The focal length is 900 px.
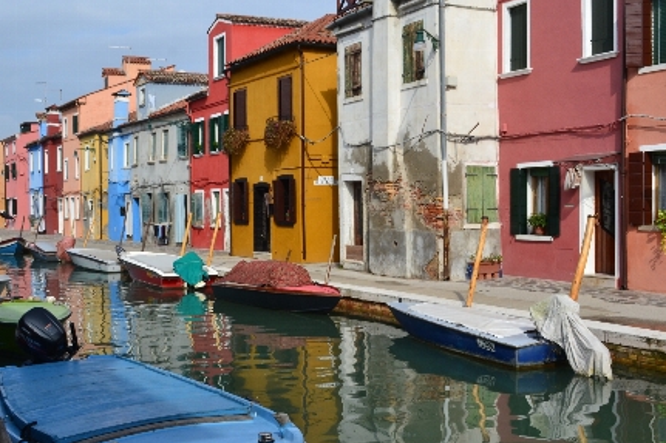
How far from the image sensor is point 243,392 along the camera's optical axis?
10929mm

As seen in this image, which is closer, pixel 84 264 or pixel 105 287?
pixel 105 287

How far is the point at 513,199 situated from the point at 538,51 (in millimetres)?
2993

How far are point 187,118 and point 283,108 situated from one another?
28.7 feet

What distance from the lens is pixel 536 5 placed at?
17.7 m

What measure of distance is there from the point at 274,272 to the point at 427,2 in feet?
21.2

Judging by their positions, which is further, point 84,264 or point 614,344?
point 84,264

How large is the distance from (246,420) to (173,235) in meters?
29.2

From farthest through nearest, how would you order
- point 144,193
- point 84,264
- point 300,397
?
point 144,193 > point 84,264 > point 300,397

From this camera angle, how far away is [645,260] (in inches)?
606

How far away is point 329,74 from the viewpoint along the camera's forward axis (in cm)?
2486

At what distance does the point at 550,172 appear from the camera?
17.4m

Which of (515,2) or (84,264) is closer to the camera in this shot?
(515,2)

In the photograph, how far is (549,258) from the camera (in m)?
17.6

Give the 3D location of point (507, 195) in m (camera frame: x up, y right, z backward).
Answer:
(0.55, 3.65, -18.87)

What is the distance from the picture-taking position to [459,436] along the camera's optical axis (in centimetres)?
886

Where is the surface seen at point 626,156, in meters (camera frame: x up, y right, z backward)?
(1.12, 5.07, -15.61)

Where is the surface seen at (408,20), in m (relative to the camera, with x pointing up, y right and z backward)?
(4.36, 1.64, -19.60)

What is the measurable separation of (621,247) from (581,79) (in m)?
3.22

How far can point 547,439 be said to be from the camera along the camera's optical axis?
8748 millimetres

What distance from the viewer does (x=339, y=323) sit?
54.7ft

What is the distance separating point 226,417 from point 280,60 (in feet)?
67.1

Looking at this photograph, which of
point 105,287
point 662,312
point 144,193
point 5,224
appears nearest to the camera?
point 662,312
